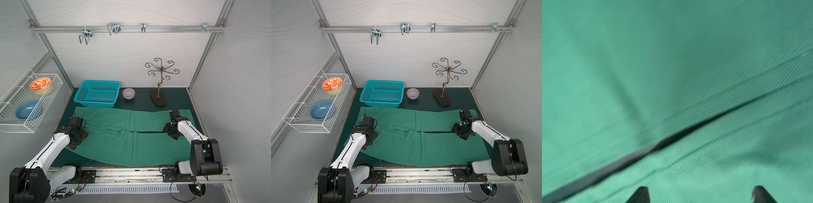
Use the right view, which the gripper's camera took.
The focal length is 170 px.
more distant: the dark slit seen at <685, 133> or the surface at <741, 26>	dark slit seen at <685, 133>
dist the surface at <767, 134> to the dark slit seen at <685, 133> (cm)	5.6
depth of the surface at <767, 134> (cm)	10.6
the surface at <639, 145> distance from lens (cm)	13.3
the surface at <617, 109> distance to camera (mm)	128
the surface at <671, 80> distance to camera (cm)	11.3
